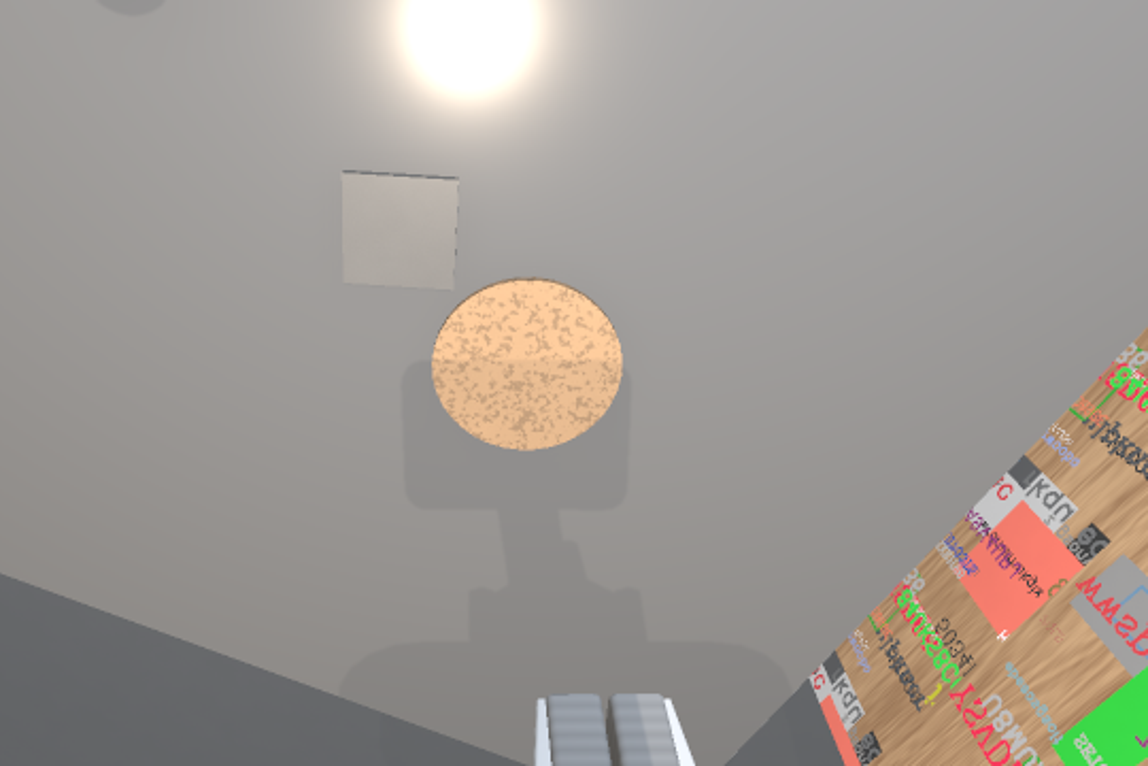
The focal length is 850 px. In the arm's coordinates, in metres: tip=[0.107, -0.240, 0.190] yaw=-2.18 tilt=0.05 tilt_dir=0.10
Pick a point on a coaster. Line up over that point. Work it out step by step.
Coaster: pixel (526, 362)
Where the gripper would land: (533, 197)
Error right in the image ≈ -0.001 m
Error up in the image ≈ -0.075 m
Image right, in the arm's axes = (cos(yaw), sin(yaw)) = (cos(-2.18), sin(-2.18)) = (-0.572, -0.820)
Image up, in the arm's axes = (-sin(yaw), cos(yaw)) = (0.820, -0.572)
Move = error right × image right + error up × image up = -0.001 × (-0.572, -0.820) + (-0.075) × (0.820, -0.572) = (-0.061, 0.044) m
Goal = tip + move = (0.107, -0.240) + (-0.061, 0.044) = (0.046, -0.196) m
Length of the move = √((-0.061)² + 0.044²) = 0.075 m
Lined up before the move (within 0.02 m)? 0.075 ≥ 0.02, so no
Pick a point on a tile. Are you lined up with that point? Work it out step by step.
Tile: pixel (398, 228)
Where the gripper would land: (533, 197)
Error right in the image ≈ -0.057 m
Error up in the image ≈ -0.012 m
Image right, in the arm's axes = (cos(yaw), sin(yaw)) = (cos(-2.18), sin(-2.18)) = (-0.572, -0.820)
Image up, in the arm's axes = (-sin(yaw), cos(yaw)) = (0.820, -0.572)
Move = error right × image right + error up × image up = -0.057 × (-0.572, -0.820) + (-0.012) × (0.820, -0.572) = (0.023, 0.054) m
Goal = tip + move = (0.107, -0.240) + (0.023, 0.054) = (0.130, -0.186) m
Length of the move = √(0.023² + 0.054²) = 0.059 m
Lined up (within 0.02 m)? 0.059 ≥ 0.02, so no
